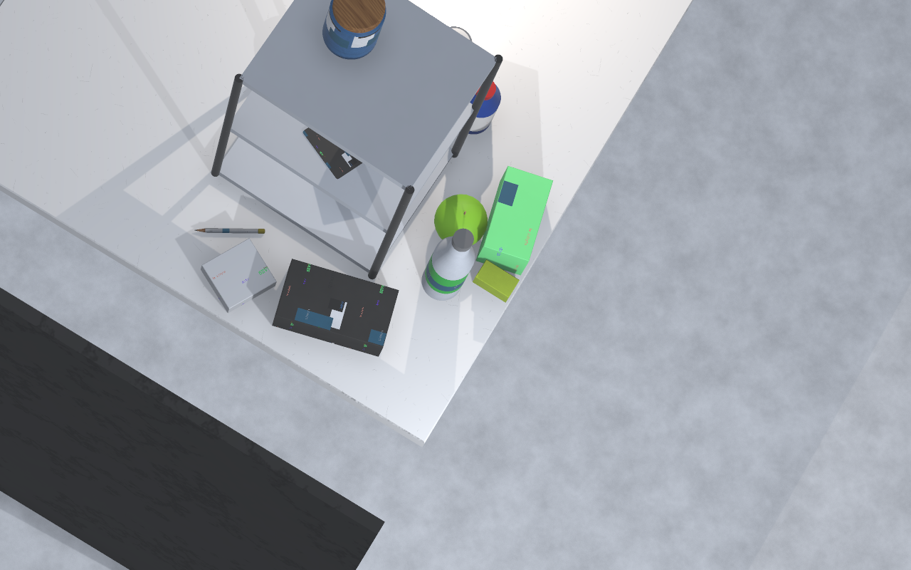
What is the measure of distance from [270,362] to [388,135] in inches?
47.43

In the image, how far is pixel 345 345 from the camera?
17.001ft

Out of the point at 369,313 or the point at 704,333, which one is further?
the point at 704,333

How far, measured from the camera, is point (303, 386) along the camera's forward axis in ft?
19.522

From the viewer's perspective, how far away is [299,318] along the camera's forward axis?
513.0 cm

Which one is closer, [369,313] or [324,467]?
[369,313]

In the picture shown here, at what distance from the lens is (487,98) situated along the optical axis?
17.004 ft

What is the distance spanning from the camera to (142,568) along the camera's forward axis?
18.908 feet

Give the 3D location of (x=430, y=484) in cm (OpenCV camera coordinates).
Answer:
(-4.2, 33.4, 593.7)

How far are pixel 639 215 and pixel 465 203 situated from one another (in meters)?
0.963

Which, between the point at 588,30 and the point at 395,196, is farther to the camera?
the point at 588,30

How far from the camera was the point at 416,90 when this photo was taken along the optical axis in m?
4.839

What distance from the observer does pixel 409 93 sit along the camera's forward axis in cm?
483.7

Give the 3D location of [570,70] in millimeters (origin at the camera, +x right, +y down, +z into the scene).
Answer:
(174, -325, 5351)

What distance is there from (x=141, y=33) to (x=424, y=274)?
56.0cm

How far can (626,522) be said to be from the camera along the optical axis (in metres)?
5.967

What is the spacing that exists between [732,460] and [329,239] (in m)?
1.103
